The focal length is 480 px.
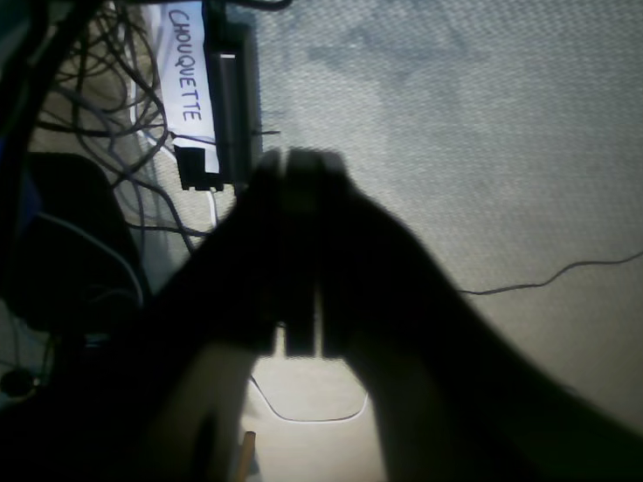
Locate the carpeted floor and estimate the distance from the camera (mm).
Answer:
(534,76), 608 mm

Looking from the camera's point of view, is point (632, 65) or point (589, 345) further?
point (589, 345)

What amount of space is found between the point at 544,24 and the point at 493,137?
0.154 m

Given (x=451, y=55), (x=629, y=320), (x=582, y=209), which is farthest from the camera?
(x=629, y=320)

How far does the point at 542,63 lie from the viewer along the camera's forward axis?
23.47 inches

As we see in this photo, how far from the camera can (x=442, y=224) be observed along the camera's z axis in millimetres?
769

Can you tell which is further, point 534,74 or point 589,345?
point 589,345

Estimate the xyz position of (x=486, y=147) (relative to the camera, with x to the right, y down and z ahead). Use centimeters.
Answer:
(23.1, -13.3, 67.6)

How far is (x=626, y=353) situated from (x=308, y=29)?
2.942ft

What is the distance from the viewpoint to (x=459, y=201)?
2.418 feet

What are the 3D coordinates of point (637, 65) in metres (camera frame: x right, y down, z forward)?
(0.394, -0.221, 0.599)

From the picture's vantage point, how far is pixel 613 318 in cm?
92.1

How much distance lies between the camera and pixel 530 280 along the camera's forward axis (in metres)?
0.852

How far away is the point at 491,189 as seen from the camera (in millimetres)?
723

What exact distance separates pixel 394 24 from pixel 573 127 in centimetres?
29.1

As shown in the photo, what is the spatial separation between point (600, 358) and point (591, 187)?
457 millimetres

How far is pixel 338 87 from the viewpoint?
2.018 feet

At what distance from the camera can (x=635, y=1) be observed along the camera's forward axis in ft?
1.799
